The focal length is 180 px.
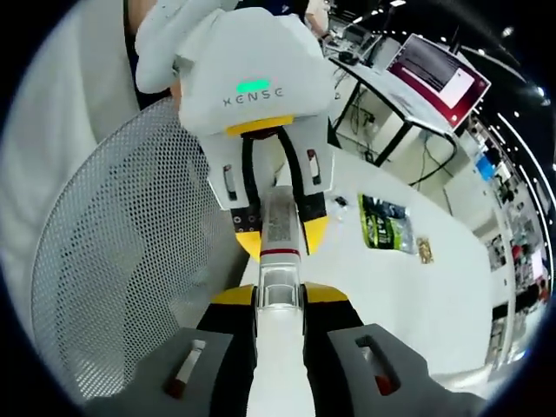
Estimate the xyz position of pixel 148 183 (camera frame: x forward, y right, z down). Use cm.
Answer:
(12.5, -10.9, -1.8)

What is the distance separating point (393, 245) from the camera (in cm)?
29.8

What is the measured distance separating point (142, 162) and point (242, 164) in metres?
0.085

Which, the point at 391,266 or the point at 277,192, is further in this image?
the point at 391,266

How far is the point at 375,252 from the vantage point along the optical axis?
0.926 ft

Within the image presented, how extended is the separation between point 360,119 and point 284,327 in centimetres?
236.4

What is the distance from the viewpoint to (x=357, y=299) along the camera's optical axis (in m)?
0.233

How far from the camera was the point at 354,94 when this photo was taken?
115.5 cm

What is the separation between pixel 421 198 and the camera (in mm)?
411

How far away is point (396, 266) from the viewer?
0.912 ft

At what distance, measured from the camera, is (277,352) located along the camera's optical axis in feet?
0.569

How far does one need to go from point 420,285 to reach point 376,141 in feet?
6.003

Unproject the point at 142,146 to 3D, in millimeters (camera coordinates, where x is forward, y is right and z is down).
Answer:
(111, -109, -47)

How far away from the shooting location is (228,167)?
13.5cm

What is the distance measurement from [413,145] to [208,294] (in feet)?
11.358

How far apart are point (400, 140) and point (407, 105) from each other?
0.357m

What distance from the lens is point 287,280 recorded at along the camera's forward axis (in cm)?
11.5

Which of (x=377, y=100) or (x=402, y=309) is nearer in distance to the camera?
(x=402, y=309)

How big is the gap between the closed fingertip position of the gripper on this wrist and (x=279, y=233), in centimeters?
3.8

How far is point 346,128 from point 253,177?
2.037 metres

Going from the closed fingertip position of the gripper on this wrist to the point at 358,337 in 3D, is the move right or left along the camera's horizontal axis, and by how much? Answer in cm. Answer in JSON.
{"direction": "right", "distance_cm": 1.8}

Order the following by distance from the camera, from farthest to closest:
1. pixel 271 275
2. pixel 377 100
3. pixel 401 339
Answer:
pixel 377 100 > pixel 401 339 > pixel 271 275

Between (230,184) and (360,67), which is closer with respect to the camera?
(230,184)

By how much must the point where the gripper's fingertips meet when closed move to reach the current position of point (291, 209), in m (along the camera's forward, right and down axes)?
(0.029, -0.001, -0.052)

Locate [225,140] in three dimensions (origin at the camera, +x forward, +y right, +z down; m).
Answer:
(0.118, -0.037, -0.045)

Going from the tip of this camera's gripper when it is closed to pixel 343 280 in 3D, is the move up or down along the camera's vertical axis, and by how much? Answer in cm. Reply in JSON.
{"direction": "down", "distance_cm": 5.5}

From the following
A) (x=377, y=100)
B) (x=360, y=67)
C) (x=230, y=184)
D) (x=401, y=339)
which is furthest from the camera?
(x=377, y=100)
